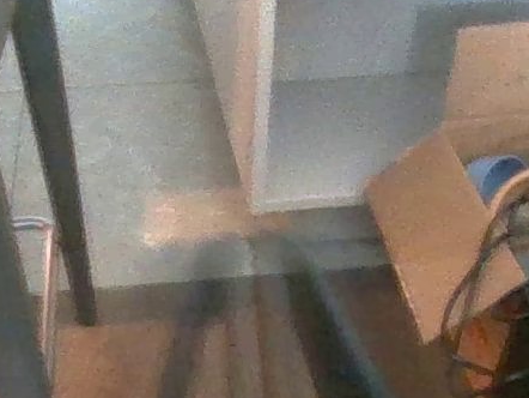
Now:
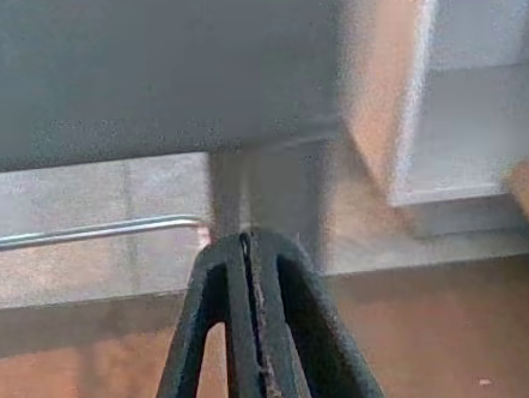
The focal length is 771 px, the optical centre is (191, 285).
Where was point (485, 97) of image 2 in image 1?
[365, 106]
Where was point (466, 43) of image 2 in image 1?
[348, 51]
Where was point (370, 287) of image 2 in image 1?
[233, 293]
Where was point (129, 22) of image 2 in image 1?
out of view
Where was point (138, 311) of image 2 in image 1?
out of view
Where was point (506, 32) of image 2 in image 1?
[393, 42]
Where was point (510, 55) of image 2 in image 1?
[398, 64]
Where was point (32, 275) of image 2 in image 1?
out of view
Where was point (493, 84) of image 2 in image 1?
[376, 93]
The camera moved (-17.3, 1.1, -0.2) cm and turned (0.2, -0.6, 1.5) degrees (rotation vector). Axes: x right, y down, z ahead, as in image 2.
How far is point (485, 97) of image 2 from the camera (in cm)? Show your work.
Match in image 1: (365, 106)
Lens distortion: small
With the camera's turn undone = (365, 106) rotated by (-0.2, 0.6, -1.5) degrees = (369, 104)
Parallax in x = 369 − 485 = -116 px
Pixels from centre = 369 − 191 = 178 px
Depth = (focal length × move right − pixels from centre × move ahead) / parallax = (771 × (-17.3) − 178 × (-0.2)) / (-116) = (-13338.3 − (-35.6)) / (-116) = -13302.7 / (-116) = 114.7 cm
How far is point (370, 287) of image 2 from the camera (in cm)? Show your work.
Match in image 1: (233, 293)
Lens distortion: small
With the camera's turn undone = (233, 293) rotated by (-0.2, 0.6, -1.5) degrees = (241, 294)
Parallax in x = 241 − 370 = -129 px
Pixels from centre = 241 − 191 = 50 px
Depth = (focal length × move right − pixels from centre × move ahead) / parallax = (771 × (-17.3) − 50 × (-0.2)) / (-129) = (-13338.3 − (-10)) / (-129) = -13328.3 / (-129) = 103.3 cm
